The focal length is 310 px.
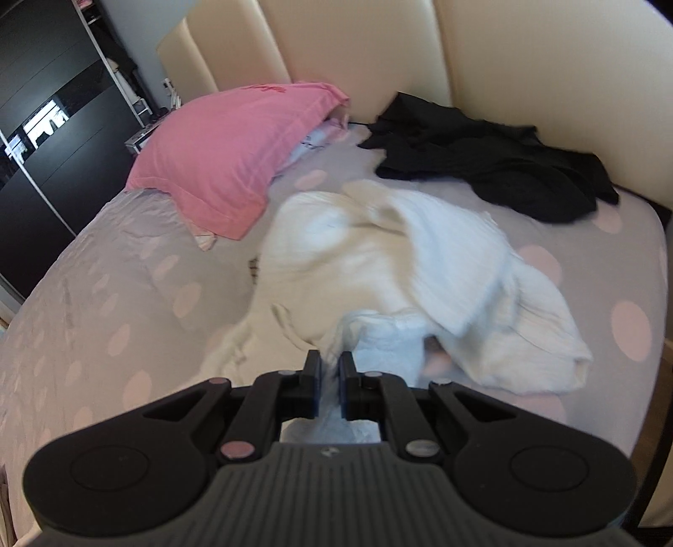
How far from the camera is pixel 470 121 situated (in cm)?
44.2

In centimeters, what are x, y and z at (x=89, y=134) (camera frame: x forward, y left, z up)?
(152.1, 165.8, 101.8)

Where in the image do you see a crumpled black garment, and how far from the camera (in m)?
(496, 164), 0.394 m

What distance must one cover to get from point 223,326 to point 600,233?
0.548 m

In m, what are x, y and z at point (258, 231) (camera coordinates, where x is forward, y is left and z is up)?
(0.551, 0.127, 0.092)

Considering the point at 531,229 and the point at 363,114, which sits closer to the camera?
the point at 531,229

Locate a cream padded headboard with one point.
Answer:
(504,63)

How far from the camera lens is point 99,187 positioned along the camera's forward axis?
1.728m

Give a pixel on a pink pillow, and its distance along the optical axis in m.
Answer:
(227, 155), 0.590 m

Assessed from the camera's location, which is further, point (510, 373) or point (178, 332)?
point (178, 332)

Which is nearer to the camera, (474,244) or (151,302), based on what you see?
(474,244)

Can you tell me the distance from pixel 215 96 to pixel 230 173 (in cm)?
32.7

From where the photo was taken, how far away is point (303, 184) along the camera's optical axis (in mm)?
598

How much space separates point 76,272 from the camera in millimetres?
800

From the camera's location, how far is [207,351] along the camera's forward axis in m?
0.409

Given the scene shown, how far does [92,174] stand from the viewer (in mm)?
1658

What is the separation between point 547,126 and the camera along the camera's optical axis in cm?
37.7

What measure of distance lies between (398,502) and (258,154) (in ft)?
2.123

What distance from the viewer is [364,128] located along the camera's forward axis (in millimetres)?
679

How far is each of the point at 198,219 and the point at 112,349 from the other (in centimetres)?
31.7
